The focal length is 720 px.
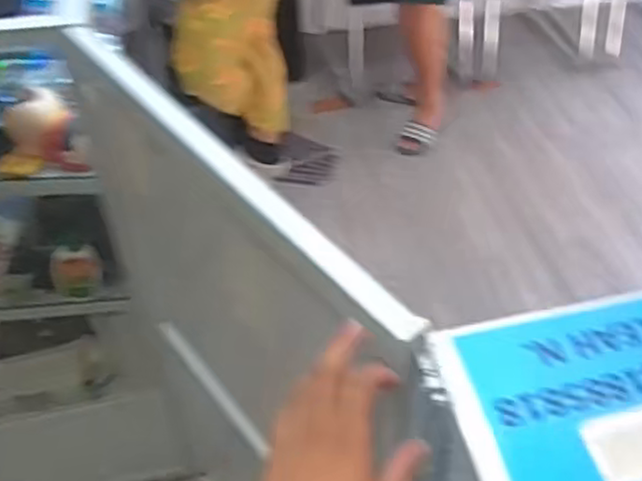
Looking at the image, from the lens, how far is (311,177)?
2215 millimetres

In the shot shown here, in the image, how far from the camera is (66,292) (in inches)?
46.40

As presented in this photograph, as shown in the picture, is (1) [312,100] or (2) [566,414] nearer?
(2) [566,414]

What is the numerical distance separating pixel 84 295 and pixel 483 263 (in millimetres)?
1113

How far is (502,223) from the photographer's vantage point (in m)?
2.095

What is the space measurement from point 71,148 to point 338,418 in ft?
2.206

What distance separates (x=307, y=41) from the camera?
2744 millimetres

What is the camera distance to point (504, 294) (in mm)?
1820

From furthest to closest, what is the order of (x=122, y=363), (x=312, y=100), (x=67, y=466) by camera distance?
1. (x=312, y=100)
2. (x=67, y=466)
3. (x=122, y=363)

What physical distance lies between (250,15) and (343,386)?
1.550 m

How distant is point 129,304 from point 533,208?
1356 millimetres

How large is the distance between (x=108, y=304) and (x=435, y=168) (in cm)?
129.8

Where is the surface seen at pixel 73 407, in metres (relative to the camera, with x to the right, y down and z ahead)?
(-0.428, 0.291, 1.346)

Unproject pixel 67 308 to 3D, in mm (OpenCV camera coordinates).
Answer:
(-394, 105, 1202)

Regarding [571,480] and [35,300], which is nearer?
[571,480]

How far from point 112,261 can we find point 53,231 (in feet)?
0.337

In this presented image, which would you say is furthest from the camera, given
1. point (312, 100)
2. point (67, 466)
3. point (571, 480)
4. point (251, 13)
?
point (312, 100)

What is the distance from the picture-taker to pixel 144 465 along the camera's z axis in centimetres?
156.4

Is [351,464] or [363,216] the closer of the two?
[351,464]

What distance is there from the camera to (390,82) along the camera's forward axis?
2.415 m

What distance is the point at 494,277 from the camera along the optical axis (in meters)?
1.890

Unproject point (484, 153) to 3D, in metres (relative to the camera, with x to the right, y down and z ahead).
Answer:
(0.539, -0.286, 2.285)

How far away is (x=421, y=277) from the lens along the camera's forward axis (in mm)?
1907
